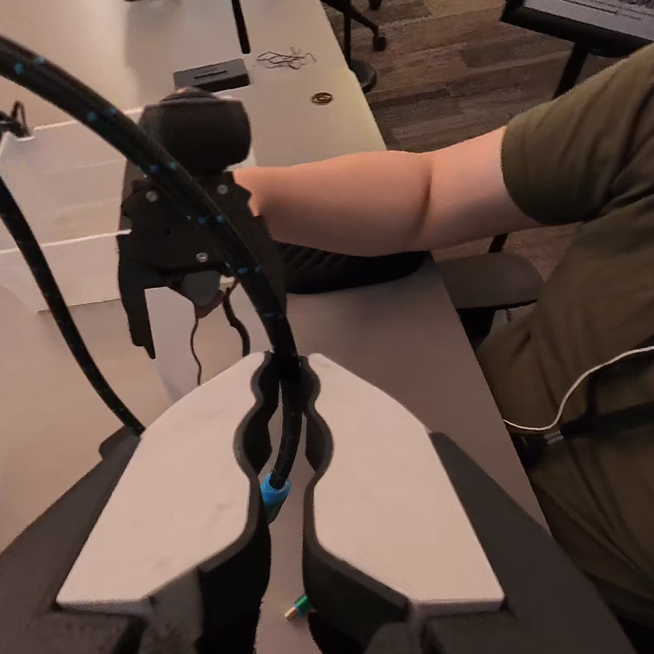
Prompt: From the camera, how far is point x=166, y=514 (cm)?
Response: 7.1 centimetres

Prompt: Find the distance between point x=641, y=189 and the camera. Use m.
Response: 0.368 metres

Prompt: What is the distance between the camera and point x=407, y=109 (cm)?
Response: 202.0 centimetres

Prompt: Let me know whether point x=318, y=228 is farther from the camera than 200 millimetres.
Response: Yep

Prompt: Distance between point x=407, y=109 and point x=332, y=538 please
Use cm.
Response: 216.6 centimetres

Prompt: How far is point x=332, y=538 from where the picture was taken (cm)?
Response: 6.9 centimetres

